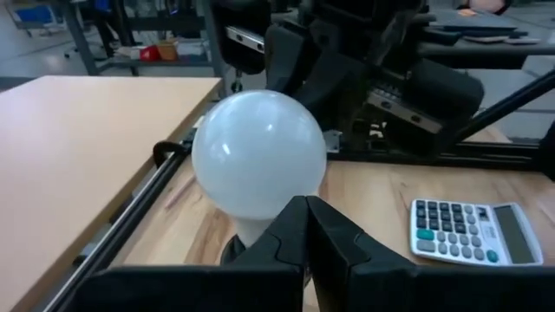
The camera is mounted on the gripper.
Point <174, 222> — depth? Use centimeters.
approximately 45.7 centimeters

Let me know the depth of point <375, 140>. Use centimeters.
approximately 58.6 centimeters

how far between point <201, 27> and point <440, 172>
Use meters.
approximately 2.483 meters

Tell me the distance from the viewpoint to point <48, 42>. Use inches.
approximately 177.1 inches

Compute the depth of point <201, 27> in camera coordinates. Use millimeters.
approximately 2472 millimeters

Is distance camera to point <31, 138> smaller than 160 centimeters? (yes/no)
yes

